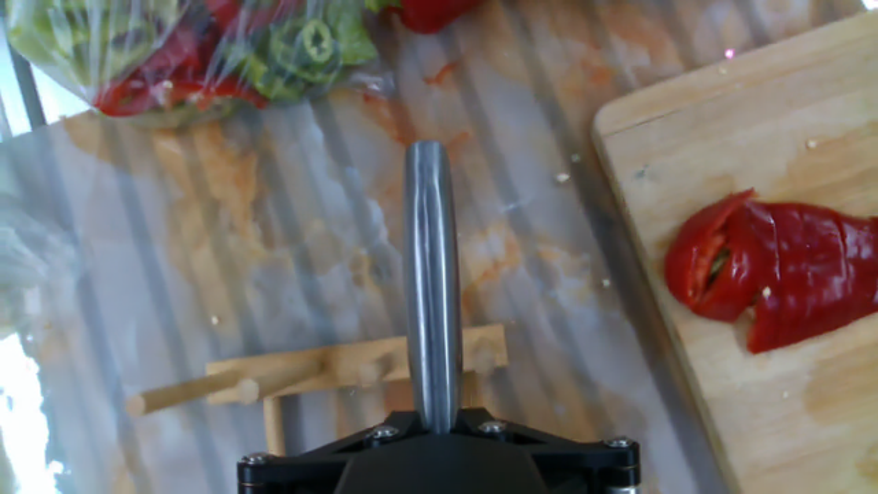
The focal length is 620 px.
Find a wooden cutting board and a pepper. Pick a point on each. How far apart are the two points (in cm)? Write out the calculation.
Wooden cutting board: pixel (760, 122), depth ~ 32.1 cm
Pepper: pixel (782, 258), depth ~ 29.9 cm
Offset in the image plane ~ 7.0 cm
Depth offset = 32.1 - 29.9 = 2.2 cm
Straight-line distance = sqrt(offset in the image plane**2 + depth offset**2) = sqrt(7.0**2 + 2.2**2) = 7.3 cm
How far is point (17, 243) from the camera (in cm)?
34.9
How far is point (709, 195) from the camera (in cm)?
31.9
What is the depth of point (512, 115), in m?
0.348
